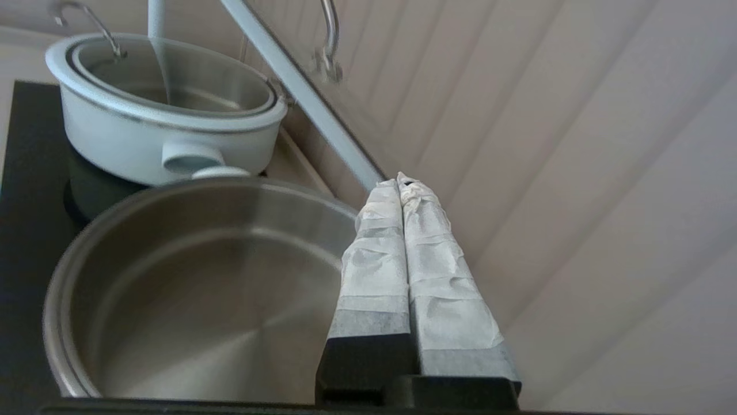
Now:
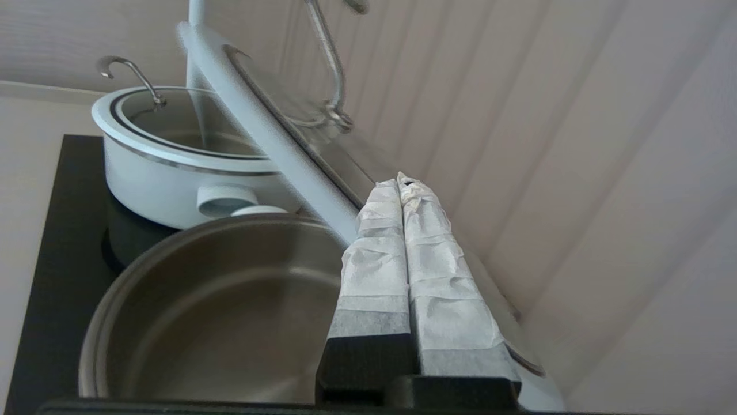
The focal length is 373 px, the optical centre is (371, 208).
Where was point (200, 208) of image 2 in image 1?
[165, 164]
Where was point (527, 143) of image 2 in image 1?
[482, 120]
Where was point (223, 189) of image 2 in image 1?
[188, 146]
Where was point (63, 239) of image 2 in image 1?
[21, 191]
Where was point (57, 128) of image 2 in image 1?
[7, 73]
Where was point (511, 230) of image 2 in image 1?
[462, 202]
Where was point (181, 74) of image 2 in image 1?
[142, 19]
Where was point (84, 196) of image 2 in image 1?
[41, 147]
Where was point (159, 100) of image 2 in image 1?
[119, 52]
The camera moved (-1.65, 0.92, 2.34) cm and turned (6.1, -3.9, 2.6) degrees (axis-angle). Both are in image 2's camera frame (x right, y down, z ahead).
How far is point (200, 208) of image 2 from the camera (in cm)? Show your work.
In image 1: (165, 164)
Lens distortion: small
Without the rotation = (165, 164) rotated by (-6.1, 3.9, -2.6) degrees = (197, 213)
Disparity in y = 213 - 208 = 5 px, too small to triangulate
Depth ≈ 47.0 cm
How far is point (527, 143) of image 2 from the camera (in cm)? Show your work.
In image 1: (482, 120)
Lens distortion: small
Without the rotation = (482, 120) rotated by (-6.1, 3.9, -2.6) degrees = (504, 154)
Disparity in x = 504 - 527 = -23 px
Pixels from centre = 504 - 371 = 133 px
Depth = (focal length × move right - pixels from centre × move ahead) / disparity = (373 × (-1.65) - 133 × 2.34) / (-23) = (-615.45 - 311.22) / (-23) = -926.67 / (-23) = 40.3 cm
